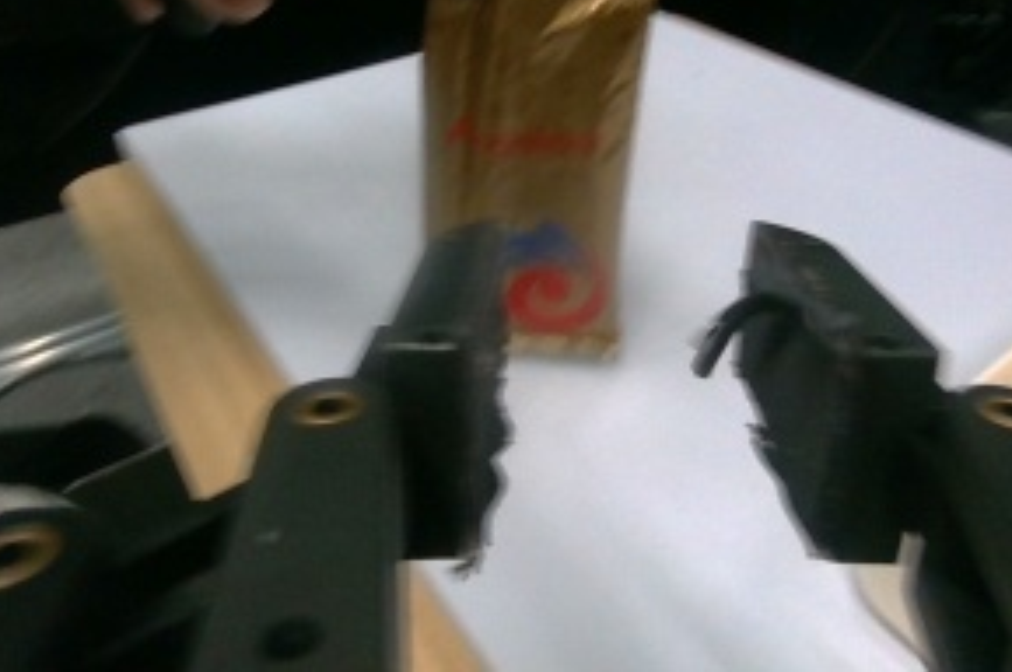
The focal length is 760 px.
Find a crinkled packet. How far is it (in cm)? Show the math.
Position in the image: (530, 68)
Opposite edges: (429, 111), (631, 136)
Span in pixels = sqrt((631 - 429)^2 + (136 - 111)^2) = 204 px
Actual span ≈ 8.0 cm
Distance from the camera = focal length * actual span / span in pixels = 760 * 8.0 / 204 = 29.8 cm
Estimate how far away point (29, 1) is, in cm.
29.8
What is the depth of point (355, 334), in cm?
38.8
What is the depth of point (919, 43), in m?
1.627
